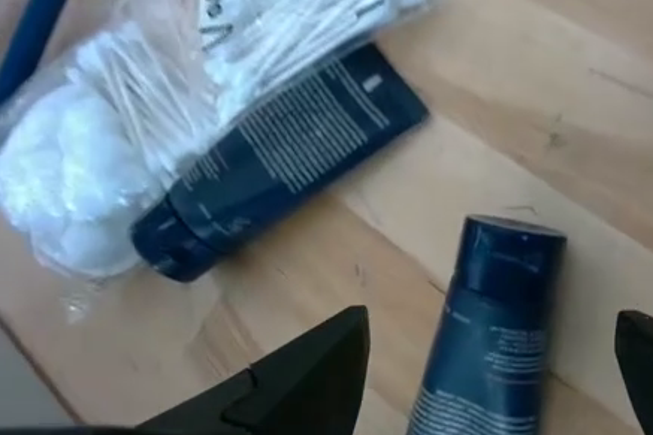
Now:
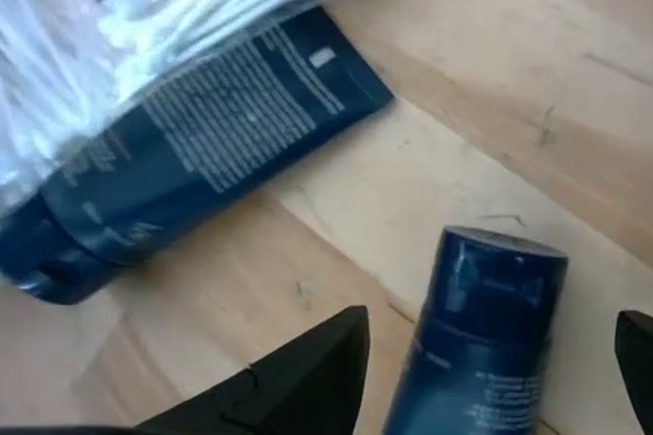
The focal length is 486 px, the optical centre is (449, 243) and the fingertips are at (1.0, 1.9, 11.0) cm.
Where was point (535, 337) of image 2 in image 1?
[537, 298]
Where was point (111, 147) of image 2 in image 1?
[215, 160]
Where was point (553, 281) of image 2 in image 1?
[553, 256]
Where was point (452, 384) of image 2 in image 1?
[472, 336]
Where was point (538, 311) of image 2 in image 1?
[539, 277]
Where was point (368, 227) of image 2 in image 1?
[410, 219]
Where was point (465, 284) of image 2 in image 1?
[480, 258]
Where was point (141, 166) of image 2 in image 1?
[237, 175]
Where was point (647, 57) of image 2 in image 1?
[642, 70]
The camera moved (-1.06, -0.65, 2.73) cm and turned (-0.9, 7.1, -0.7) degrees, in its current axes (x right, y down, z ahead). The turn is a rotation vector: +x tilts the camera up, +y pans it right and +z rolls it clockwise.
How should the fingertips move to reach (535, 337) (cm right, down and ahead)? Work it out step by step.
In image 1: (537, 298)
Lens distortion: small
Corrected for the turn = (537, 298) rotated by (0.9, -7.1, 0.7) degrees = (475, 290)
Shift in x = 475 - 535 = -60 px
Pixels from centre = 475 - 449 = 26 px
Depth = (focal length * move right - pixels from centre * move ahead) / shift = (486 * (-1.06) - 26 * 2.73) / (-60) = (-515.16 - 70.98) / (-60) = -586.14 / (-60) = 9.8 cm
Right of the camera = (x - centre x) * depth / focal length = (535 - 449) * 9.8 / 486 = 1.7 cm
Down from the camera = (y - centre y) * depth / focal length = (337 - 243) * 9.8 / 486 = 1.9 cm
Offset = (right, down, depth) - fingertips = (1.7, 1.9, 9.8) - (1.0, 1.9, 11.0) = (0.7, 0.0, -1.2) cm
Between the fingers? yes
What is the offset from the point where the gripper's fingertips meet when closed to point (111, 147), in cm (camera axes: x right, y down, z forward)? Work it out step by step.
In image 1: (215, 160)
Lens distortion: small, but the shift is too small to rely on once the turn is undone
Estimated depth: about 12.1 cm
Right of the camera = (x - centre x) * depth / focal length = (111 - 449) * 12.1 / 486 = -8.4 cm
Down from the camera = (y - centre y) * depth / focal length = (147 - 243) * 12.1 / 486 = -2.4 cm
Offset = (right, down, depth) - fingertips = (-8.4, -2.4, 12.1) - (1.0, 1.9, 11.0) = (-9.4, -4.3, 1.1) cm
Between the fingers? no
